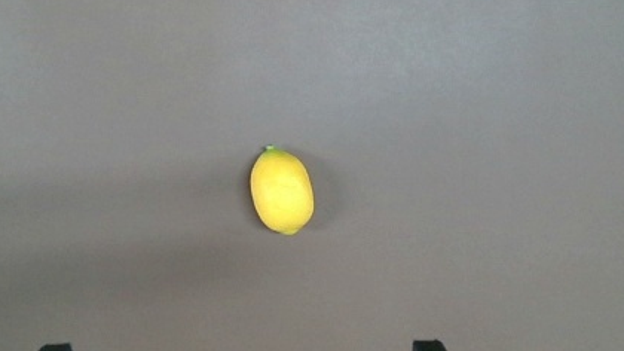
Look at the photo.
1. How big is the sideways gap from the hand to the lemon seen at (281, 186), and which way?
Right 13 millimeters.
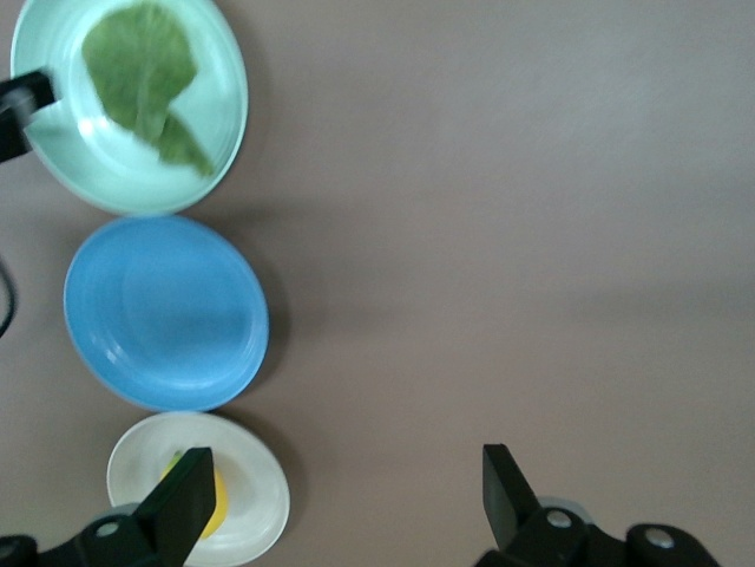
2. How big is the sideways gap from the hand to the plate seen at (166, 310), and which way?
Left 194 millimeters.
